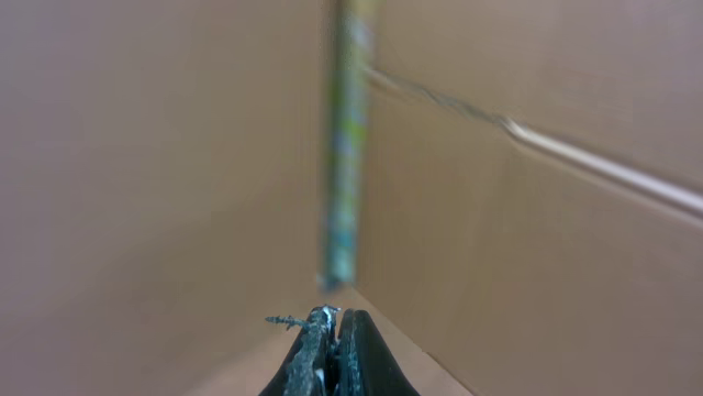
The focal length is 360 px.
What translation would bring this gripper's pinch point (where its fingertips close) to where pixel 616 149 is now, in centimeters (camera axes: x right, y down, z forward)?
(22.6, -7.4, 20.2)

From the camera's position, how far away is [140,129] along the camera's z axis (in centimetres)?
33.4

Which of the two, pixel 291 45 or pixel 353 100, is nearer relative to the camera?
pixel 291 45

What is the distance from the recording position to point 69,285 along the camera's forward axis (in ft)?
1.161

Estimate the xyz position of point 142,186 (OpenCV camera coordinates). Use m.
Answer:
(-0.209, -0.010, 0.359)

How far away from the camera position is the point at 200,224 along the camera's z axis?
1.398 ft

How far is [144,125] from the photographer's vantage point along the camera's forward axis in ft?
1.100

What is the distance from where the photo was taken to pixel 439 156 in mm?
446

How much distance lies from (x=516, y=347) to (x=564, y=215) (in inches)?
8.78

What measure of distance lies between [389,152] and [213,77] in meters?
0.252

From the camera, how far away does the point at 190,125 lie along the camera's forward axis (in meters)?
0.366

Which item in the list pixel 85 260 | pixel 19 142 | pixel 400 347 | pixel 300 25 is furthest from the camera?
pixel 400 347

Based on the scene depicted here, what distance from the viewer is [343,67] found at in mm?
472

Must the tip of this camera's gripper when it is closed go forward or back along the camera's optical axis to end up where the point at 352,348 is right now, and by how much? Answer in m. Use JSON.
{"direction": "back", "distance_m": 0.023}

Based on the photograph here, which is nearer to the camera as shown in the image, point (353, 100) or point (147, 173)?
point (147, 173)

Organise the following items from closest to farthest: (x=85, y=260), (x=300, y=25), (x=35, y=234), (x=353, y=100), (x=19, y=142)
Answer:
(x=19, y=142) < (x=35, y=234) < (x=85, y=260) < (x=300, y=25) < (x=353, y=100)

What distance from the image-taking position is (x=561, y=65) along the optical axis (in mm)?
304

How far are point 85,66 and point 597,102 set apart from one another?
0.422 meters

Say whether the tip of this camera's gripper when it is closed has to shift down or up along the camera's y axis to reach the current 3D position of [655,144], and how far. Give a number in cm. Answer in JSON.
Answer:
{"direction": "up", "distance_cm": 7.5}

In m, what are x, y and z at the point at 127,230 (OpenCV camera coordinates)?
(-0.230, 0.036, 0.369)

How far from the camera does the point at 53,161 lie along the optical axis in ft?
0.980

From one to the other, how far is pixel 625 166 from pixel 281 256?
0.438 m

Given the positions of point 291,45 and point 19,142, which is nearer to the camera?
point 19,142

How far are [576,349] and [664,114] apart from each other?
0.278 meters

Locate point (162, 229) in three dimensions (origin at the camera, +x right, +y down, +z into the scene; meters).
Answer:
(-0.208, 0.037, 0.395)

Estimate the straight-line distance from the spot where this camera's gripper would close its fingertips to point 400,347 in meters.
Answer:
0.594

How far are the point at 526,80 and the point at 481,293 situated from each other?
0.942ft
